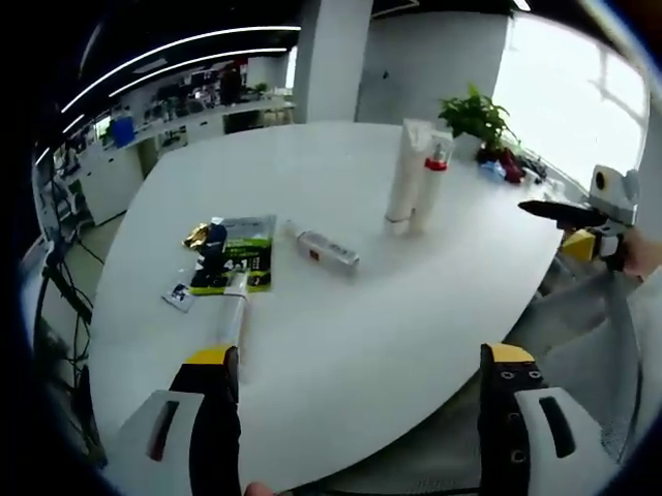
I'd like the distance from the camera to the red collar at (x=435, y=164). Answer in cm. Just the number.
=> 28.6
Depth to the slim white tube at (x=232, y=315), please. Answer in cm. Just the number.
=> 18.9
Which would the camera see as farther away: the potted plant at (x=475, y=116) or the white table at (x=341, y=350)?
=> potted plant
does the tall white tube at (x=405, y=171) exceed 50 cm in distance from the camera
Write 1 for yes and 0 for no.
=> 0
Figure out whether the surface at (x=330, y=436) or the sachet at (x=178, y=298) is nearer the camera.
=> surface at (x=330, y=436)
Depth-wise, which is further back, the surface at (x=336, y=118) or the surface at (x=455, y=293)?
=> surface at (x=336, y=118)
